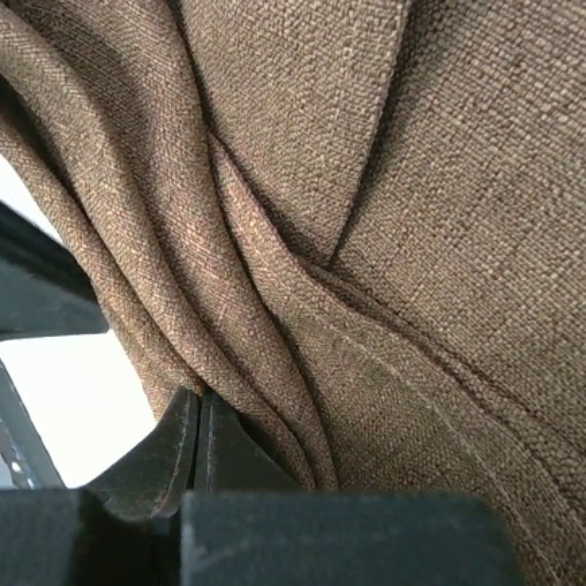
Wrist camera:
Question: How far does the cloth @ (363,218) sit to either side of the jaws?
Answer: I'd say 3.1 cm right.

